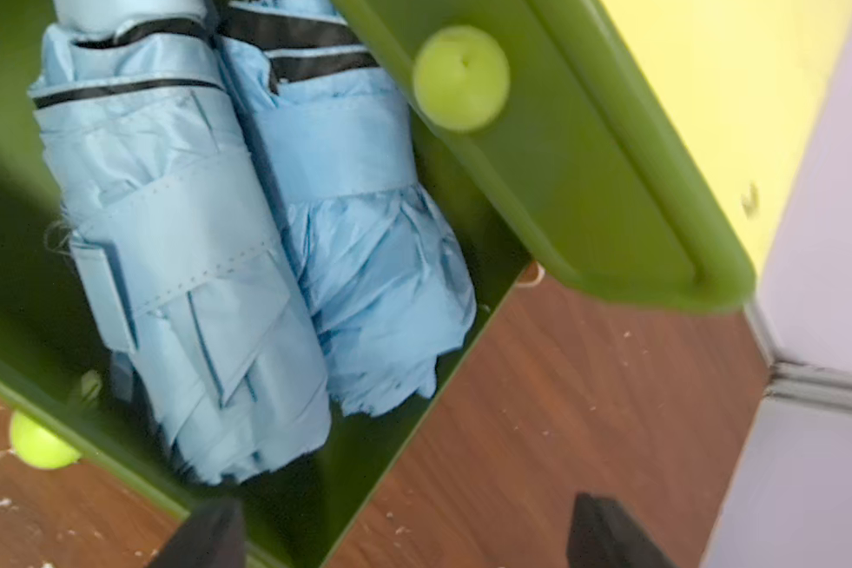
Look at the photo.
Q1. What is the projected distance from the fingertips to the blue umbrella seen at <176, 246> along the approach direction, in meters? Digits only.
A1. 0.085

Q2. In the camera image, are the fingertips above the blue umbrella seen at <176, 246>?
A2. no

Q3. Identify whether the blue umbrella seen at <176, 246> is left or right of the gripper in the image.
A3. left

